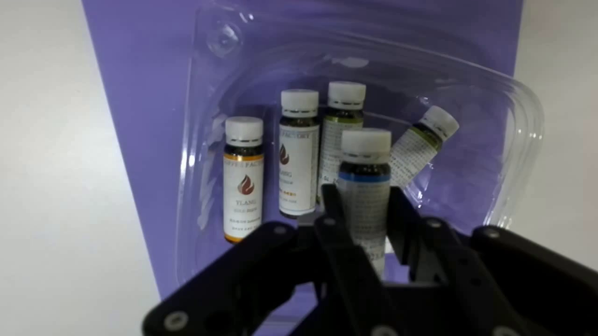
Q1. distance camera the spot at (496, 304)
In m, please.
A1. approximately 0.079 metres

Q2. distance camera the spot at (32, 91)
In m, please.
A2. approximately 0.187 metres

Q3. distance camera the spot at (382, 16)
In m, please.
A3. approximately 0.207 metres

Q4. distance camera the spot at (301, 308)
In m, please.
A4. approximately 0.268 metres

Q5. distance camera the spot at (160, 274)
In m, please.
A5. approximately 0.240 metres

Q6. distance camera the spot at (228, 241)
In m, please.
A6. approximately 0.223 metres

